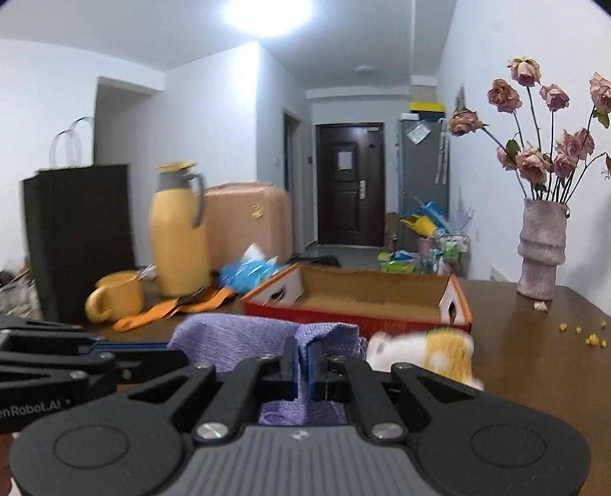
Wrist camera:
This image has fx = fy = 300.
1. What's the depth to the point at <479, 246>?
~68.4 inches
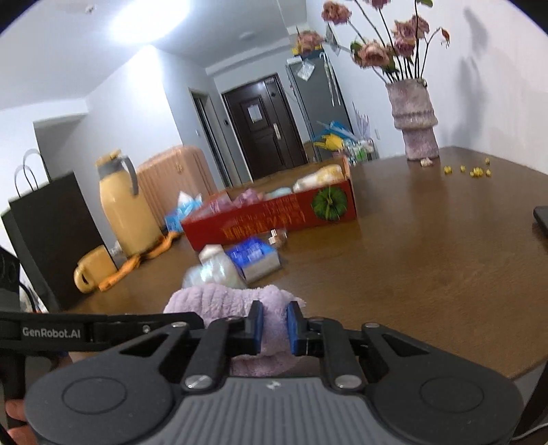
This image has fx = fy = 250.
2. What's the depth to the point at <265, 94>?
~166.4 inches
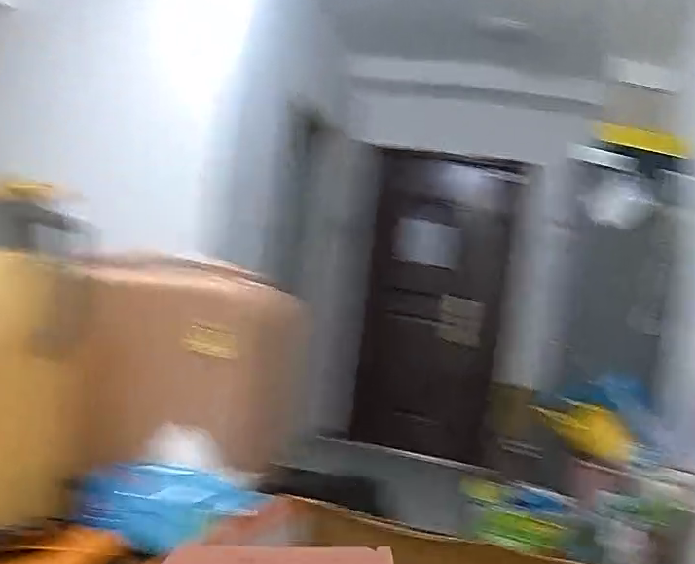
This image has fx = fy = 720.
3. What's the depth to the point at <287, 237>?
~157.6 inches
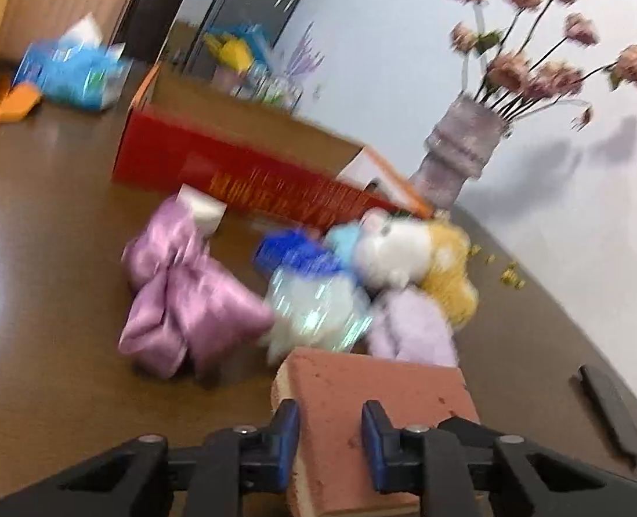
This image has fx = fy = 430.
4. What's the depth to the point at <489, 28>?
~44.3 inches
